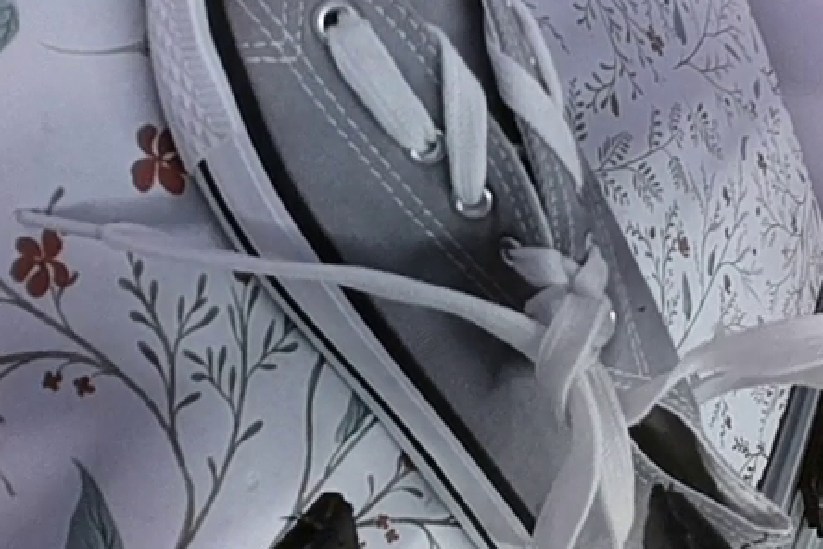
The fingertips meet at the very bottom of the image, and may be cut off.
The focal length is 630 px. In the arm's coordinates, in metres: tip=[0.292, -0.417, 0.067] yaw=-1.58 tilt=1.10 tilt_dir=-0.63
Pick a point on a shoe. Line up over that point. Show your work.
Shoe: pixel (364, 101)
Going straight down, the gripper lands at: (304, 489)
Gap right in the image ≈ -0.017 m, after correcting for the viewing angle (in raw pixels, the point is right of the landing spot)
Gap up in the image ≈ 0.078 m
Image right, in the arm's axes = (cos(yaw), sin(yaw)) = (cos(-1.58), sin(-1.58)) = (-0.009, -1.000)
Image up, in the arm's axes = (-sin(yaw), cos(yaw)) = (1.000, -0.009)
Move = gap right × image right + gap up × image up = -0.017 × (-0.009, -1.000) + 0.078 × (1.000, -0.009) = (0.078, 0.016) m
Target = tip + move = (0.292, -0.417) + (0.078, 0.016) = (0.370, -0.401) m
Length of the move = √(0.078² + 0.016²) = 0.080 m
Lined up to begin with (within 0.02 m)? 0.080 ≥ 0.02, so no
